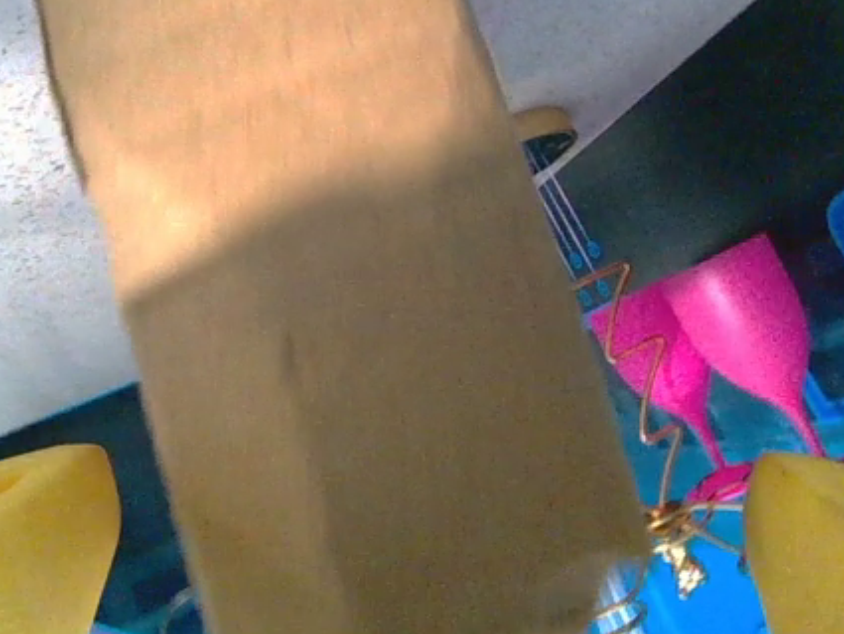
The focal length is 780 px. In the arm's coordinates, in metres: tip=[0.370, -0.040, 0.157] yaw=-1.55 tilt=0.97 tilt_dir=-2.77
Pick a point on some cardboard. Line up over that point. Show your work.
Cardboard: at (388, 446)
Going straight down, the gripper lands: above the picture
Gap right in the picture ~ -0.002 m
Gap up in the picture ~ 0.008 m (measured in the arm's xy plane; from this camera angle, the point appears below the landing spot)
Picture right, in the arm's axes = (cos(yaw), sin(yaw)) = (cos(-1.55), sin(-1.55)) = (0.021, -1.000)
Picture up, in the arm's axes = (-sin(yaw), cos(yaw)) = (1.000, 0.021)
Move = gap right * picture right + gap up * picture up = -0.002 * (0.021, -1.000) + 0.008 * (1.000, 0.021) = (0.008, 0.002) m
Goal = tip + move = (0.370, -0.040) + (0.008, 0.002) = (0.378, -0.038) m
Distance to move = sqrt(0.008**2 + 0.002**2) = 0.008 m
Lined up to begin with (within 0.02 m)? 0.008 < 0.02, so yes
